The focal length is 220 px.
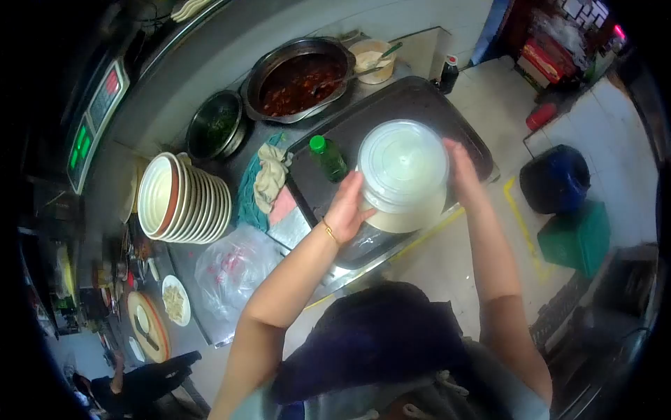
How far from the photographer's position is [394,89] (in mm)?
587

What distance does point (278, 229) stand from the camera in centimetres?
60.9

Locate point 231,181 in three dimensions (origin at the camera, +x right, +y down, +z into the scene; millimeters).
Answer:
(-393, -93, 653)

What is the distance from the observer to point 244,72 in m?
0.614

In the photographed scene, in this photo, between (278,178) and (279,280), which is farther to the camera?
(278,178)

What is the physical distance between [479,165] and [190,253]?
101.7 centimetres

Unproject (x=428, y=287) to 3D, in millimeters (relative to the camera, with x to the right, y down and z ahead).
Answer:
(519, 498, 1234)

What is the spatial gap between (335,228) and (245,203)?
36.8 centimetres

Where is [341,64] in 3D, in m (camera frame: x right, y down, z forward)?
(-0.019, -0.487, 0.609)

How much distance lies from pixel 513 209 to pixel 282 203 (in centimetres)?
143.0

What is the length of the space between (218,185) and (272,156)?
0.180 m

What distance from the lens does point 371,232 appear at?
572mm

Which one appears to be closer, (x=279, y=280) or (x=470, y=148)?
(x=279, y=280)

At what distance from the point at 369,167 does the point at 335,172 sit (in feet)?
0.473

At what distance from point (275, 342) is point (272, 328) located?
0.079 ft

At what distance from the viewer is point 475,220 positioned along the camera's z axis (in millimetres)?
345

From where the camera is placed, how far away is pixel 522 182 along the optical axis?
1187 mm

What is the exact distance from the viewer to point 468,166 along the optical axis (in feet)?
1.119

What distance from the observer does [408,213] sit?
521mm

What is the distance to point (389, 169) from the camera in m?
0.390
